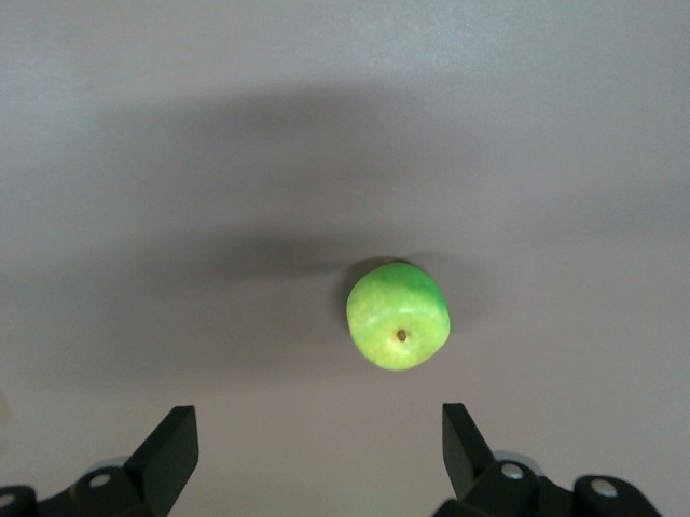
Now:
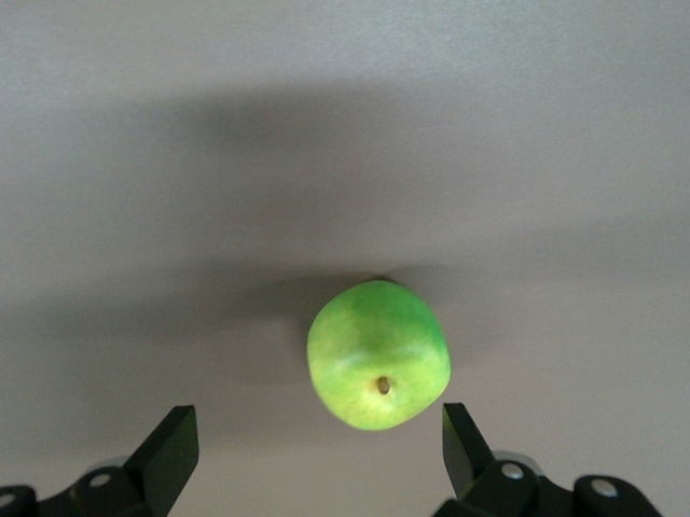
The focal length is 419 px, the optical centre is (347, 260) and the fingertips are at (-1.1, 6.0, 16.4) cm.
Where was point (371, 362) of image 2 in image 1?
[393, 317]
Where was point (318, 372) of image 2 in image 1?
[355, 325]
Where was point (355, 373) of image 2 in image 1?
[382, 325]
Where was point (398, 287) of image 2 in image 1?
[412, 266]
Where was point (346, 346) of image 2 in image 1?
[376, 306]
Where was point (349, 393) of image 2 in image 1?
[378, 340]
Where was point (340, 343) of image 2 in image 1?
[371, 304]
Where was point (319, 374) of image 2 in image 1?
[356, 326]
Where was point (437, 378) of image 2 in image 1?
[440, 330]
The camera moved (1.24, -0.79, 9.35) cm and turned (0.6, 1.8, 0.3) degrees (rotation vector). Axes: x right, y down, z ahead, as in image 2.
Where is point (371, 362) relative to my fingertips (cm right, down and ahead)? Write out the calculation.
In image 1: (393, 317)
Lens distortion: small
With the camera's turn undone = (393, 317) rotated by (-0.6, -1.8, -0.3) degrees = (380, 321)
Disparity in y = 321 − 362 = -41 px
Pixels from centre = 321 − 260 = 61 px
Depth = (focal length × move down − pixels from centre × move ahead) / disparity = (419 × (-0.79) − 61 × 9.35) / (-41) = (-331.01 − 570.35) / (-41) = -901.36 / (-41) = 22.0 cm
Right of the camera = (x − centre x) × depth / focal length = (371 − 347) × 22.0 / 419 = 1.3 cm
Down from the camera = (y − centre y) × depth / focal length = (362 − 260) × 22.0 / 419 = 5.4 cm
From the fingertips = (right, down, depth) − fingertips = (1.3, 5.4, 22.0) − (-1.1, 6.0, 16.4) = (2.4, -0.6, 5.6) cm
If I closed now, would that point be between the fingertips? no
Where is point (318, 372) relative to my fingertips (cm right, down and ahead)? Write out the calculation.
In image 1: (355, 325)
Lens distortion: small
With the camera's turn undone = (355, 325) rotated by (-0.6, -1.8, -0.3) degrees = (342, 329)
Disparity in y = 329 − 372 = -43 px
Pixels from centre = 329 − 260 = 69 px
Depth = (focal length × move down − pixels from centre × move ahead) / disparity = (419 × (-0.79) − 69 × 9.35) / (-43) = (-331.01 − 645.15) / (-43) = -976.16 / (-43) = 22.7 cm
Right of the camera = (x − centre x) × depth / focal length = (318 − 347) × 22.7 / 419 = -1.6 cm
Down from the camera = (y − centre y) × depth / focal length = (372 − 260) × 22.7 / 419 = 6.1 cm
From the fingertips = (right, down, depth) − fingertips = (-1.6, 6.1, 22.7) − (-1.1, 6.0, 16.4) = (-0.5, 0.1, 6.3) cm
If I closed now, would that point be between the fingertips? no
